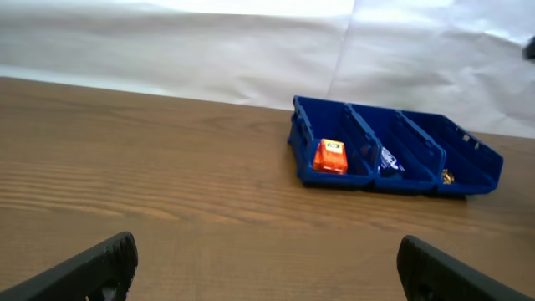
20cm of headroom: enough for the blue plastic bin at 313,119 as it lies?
yes
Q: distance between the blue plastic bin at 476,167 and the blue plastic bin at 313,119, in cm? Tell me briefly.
Around 26.2cm, point to point.
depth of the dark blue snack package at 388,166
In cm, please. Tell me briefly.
I'd estimate 41.6cm.
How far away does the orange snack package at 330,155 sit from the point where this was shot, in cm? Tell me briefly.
It's roughly 39.1cm from the lens.
